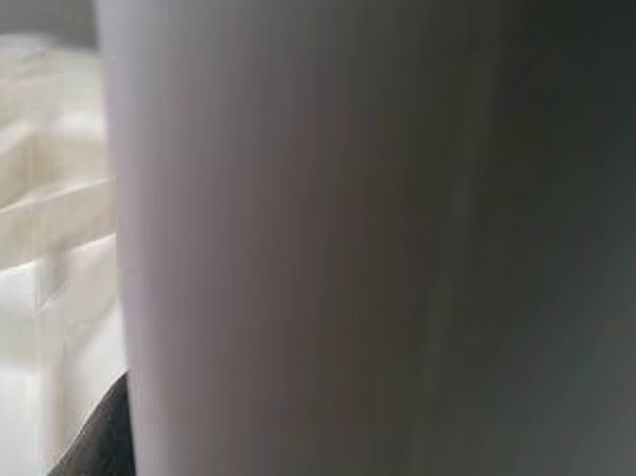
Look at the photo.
Find the distance between the spot at pixel (103, 444) and the camera.
(A) 6.8cm
(B) 13.8cm
(C) 1.7cm
(D) 3.4cm
Answer: A
Give me the range from the camera to the spot at pixel (401, 396).
(A) 9.0cm
(B) 5.2cm
Answer: B
Say how far the spot at pixel (302, 124) is from the spot at pixel (401, 396).
(A) 2.2cm
(B) 3.3cm
Answer: A
From this vantage point, how far off is the spot at pixel (74, 467)?
(A) 4.7cm
(B) 6.7cm
Answer: B
Less than 2cm between the lens and the spot at pixel (579, 325)?
(A) Yes
(B) No
Answer: B
I want to know how far the spot at pixel (234, 225) is from the camera.
(A) 8.3cm
(B) 5.0cm
Answer: B
What's the distance from my viewpoint to the spot at pixel (302, 124)?
(A) 2.3cm
(B) 1.1cm
(C) 4.6cm
(D) 9.5cm
Answer: C
